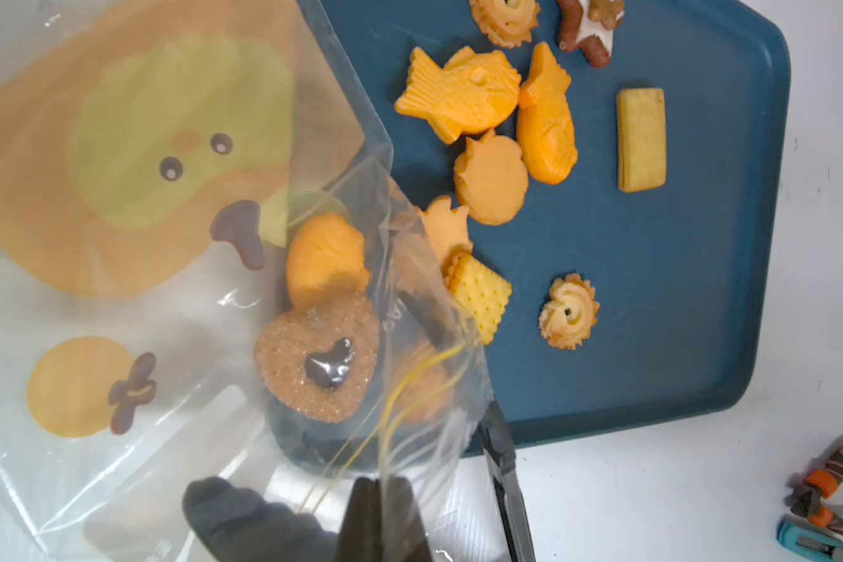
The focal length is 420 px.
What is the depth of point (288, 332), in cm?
17.1
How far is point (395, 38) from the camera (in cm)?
18.7
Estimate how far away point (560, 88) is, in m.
0.213
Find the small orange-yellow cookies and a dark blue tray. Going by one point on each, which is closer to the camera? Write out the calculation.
Small orange-yellow cookies: pixel (461, 93), depth ~ 18.6 cm
Dark blue tray: pixel (697, 276), depth ~ 30.0 cm
Depths: 18.6 < 30.0
Closer to the camera: small orange-yellow cookies
